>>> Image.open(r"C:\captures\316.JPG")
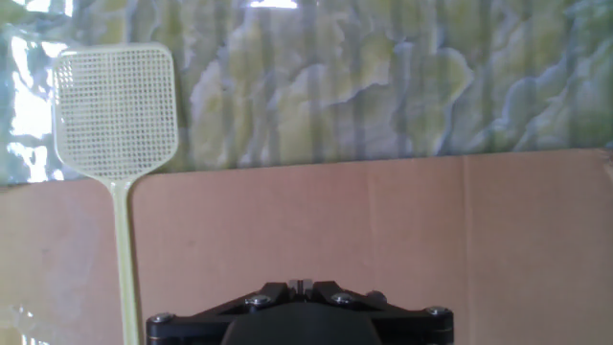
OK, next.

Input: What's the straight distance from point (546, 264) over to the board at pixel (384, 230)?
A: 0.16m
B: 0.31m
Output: A
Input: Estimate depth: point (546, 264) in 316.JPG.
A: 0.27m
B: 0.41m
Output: B
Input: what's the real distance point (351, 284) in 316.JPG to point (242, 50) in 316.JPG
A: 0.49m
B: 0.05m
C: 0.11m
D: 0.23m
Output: D
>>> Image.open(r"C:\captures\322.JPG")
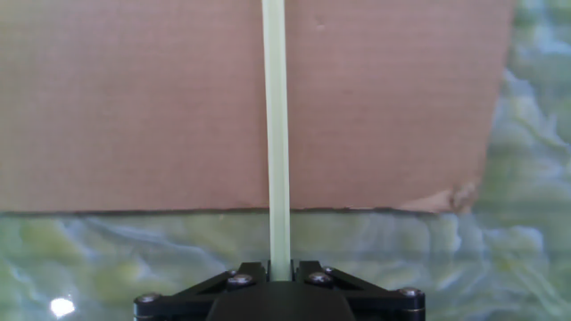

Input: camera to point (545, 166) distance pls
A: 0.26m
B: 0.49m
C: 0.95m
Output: A
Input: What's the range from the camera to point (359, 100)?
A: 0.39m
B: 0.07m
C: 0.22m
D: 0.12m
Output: C
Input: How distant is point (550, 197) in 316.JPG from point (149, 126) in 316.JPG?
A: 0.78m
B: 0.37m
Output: B
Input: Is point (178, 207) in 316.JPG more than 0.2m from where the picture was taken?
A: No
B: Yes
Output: B
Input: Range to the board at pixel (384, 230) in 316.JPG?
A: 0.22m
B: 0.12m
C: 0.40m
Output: C
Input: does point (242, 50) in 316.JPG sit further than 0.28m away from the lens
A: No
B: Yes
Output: B
